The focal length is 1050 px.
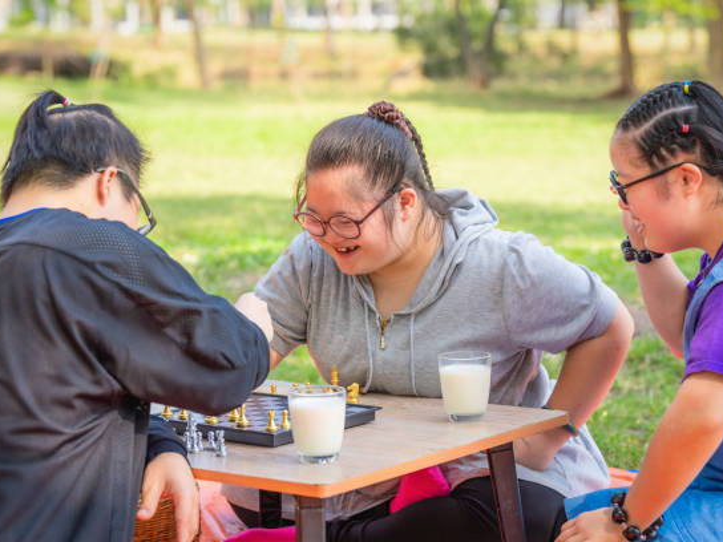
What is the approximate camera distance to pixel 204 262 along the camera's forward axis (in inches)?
340

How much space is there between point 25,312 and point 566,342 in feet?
5.45

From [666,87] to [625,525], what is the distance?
1.11m

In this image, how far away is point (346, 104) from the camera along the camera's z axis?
27.1 meters

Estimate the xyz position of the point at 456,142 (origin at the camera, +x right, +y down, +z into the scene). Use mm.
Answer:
(1750, -2363, 19262)

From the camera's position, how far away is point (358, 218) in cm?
303

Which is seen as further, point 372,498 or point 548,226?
point 548,226

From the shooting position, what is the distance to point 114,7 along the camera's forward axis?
48.5 metres

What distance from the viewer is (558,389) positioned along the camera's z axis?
10.6 feet

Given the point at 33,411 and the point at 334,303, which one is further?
the point at 334,303

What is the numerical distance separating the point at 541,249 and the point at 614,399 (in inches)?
121

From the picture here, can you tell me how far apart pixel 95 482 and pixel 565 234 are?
8.62 m

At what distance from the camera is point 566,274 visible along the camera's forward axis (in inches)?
121

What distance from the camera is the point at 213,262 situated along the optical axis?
8.61 m

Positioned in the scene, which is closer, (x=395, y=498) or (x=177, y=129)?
(x=395, y=498)

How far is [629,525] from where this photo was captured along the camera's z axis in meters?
2.40

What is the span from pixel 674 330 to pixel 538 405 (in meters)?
0.51

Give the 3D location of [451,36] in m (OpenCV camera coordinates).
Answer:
(3.10, -8.12, 36.18)

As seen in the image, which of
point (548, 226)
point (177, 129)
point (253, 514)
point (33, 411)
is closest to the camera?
point (33, 411)

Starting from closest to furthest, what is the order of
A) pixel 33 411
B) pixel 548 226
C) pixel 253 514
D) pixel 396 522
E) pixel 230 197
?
1. pixel 33 411
2. pixel 396 522
3. pixel 253 514
4. pixel 548 226
5. pixel 230 197

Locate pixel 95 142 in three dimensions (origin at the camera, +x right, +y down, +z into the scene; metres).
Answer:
(-0.60, -0.29, 2.36)

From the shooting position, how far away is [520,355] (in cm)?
324

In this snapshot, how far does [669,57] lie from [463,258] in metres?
36.2
